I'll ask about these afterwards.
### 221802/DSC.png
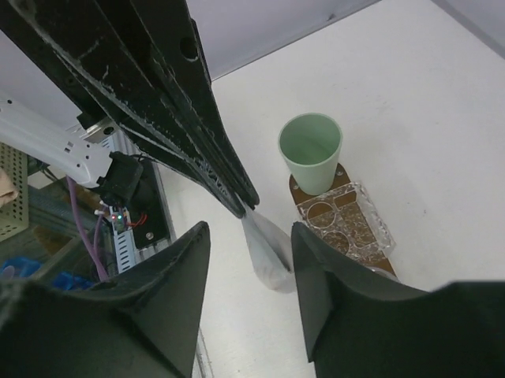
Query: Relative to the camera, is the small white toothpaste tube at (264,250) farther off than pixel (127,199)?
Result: No
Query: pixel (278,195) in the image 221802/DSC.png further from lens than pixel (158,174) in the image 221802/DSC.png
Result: No
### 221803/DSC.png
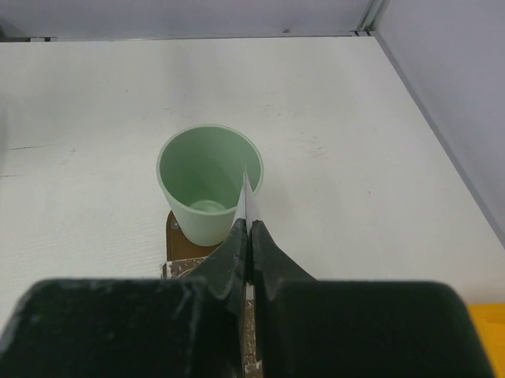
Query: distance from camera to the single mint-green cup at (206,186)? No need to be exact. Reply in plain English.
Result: Close to 0.35 metres.
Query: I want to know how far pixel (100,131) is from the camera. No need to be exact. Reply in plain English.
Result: The camera is 0.43 metres from pixel (100,131).
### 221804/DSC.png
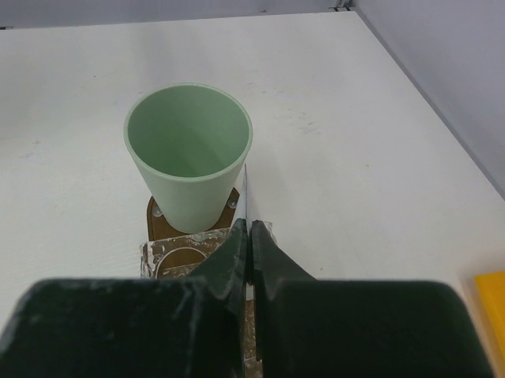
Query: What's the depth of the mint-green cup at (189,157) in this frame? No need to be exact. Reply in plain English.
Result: That's 0.30 metres.
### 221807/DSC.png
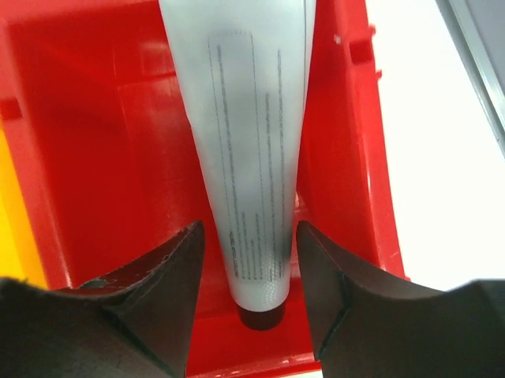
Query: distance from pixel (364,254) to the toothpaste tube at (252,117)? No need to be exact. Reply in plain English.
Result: Best guess: 0.07 metres.
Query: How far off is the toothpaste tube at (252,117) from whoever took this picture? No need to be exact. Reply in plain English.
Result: The camera is 0.10 metres from the toothpaste tube at (252,117).
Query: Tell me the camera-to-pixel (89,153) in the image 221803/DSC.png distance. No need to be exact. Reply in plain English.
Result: The camera is 0.41 metres from pixel (89,153) in the image 221803/DSC.png.
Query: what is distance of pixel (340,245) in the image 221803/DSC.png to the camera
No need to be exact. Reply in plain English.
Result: Somewhere near 0.41 metres.
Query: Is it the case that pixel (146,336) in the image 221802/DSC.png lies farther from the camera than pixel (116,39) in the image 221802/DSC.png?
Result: No
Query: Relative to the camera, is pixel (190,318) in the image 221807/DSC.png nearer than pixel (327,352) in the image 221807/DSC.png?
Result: No
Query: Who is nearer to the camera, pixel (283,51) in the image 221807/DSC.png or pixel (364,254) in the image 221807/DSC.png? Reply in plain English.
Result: Pretty sure it's pixel (283,51) in the image 221807/DSC.png.
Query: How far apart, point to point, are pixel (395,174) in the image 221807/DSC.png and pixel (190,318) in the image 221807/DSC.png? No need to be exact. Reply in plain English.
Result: About 0.14 metres, straight-line.
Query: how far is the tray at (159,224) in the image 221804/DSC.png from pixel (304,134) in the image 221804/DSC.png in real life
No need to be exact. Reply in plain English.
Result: roughly 0.24 metres
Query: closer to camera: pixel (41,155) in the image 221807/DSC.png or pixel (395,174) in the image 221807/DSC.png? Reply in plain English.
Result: Pixel (41,155) in the image 221807/DSC.png is closest.
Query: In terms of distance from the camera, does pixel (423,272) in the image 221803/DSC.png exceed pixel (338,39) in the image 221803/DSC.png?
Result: No
